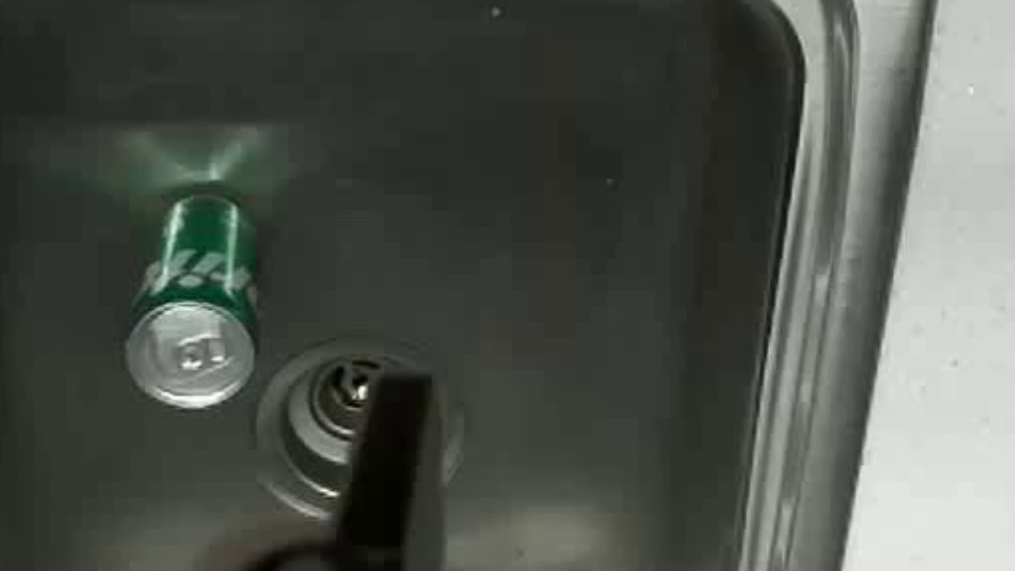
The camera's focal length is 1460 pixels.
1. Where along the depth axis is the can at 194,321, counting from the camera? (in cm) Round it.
64 cm
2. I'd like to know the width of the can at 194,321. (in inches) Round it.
2 in
